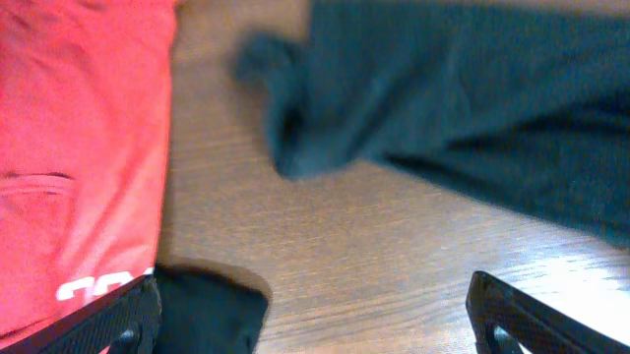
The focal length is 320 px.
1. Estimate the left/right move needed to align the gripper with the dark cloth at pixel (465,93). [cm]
Right: 13.1 cm.
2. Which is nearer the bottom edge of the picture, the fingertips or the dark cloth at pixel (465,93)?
The fingertips.
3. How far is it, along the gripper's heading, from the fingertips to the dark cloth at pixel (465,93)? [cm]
21.3 cm.
